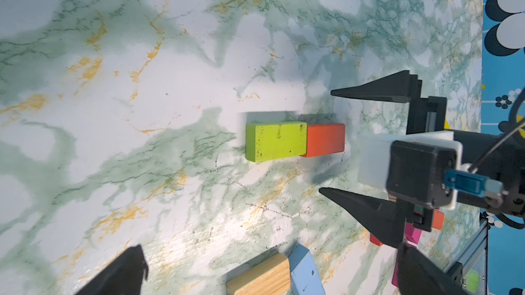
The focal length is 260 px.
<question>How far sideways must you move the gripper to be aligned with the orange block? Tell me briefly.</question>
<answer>Looks like 62 millimetres right.</answer>
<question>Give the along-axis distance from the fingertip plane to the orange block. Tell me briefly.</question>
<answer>Something like 168 millimetres.</answer>
